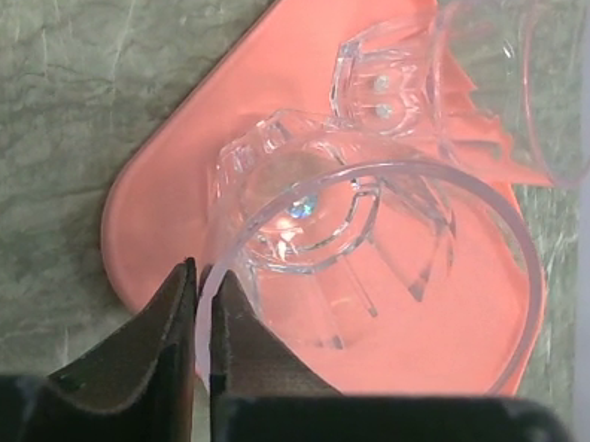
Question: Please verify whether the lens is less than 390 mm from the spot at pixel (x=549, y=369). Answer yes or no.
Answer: no

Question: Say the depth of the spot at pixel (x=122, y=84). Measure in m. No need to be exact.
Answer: 0.19 m

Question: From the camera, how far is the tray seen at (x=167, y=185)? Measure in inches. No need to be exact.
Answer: 8 in

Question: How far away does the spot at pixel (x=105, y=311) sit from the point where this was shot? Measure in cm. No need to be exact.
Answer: 19 cm

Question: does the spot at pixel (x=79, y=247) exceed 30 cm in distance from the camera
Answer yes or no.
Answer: no

